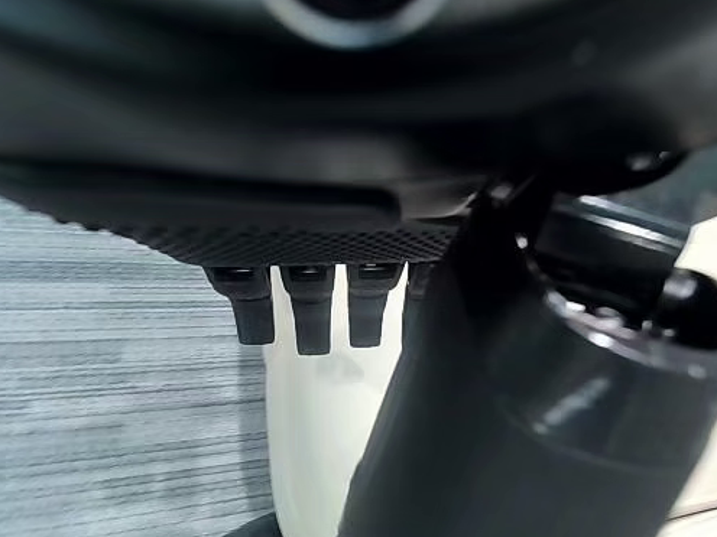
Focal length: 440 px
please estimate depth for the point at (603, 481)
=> Roughly 5.8 centimetres.
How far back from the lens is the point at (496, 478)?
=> Roughly 6.3 centimetres.
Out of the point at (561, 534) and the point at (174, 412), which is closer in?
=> The point at (561, 534).
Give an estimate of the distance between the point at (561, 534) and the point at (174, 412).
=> Roughly 63.4 centimetres.
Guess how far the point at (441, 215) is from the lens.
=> Roughly 7.5 centimetres.
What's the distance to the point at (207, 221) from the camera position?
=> Roughly 6.8 centimetres.
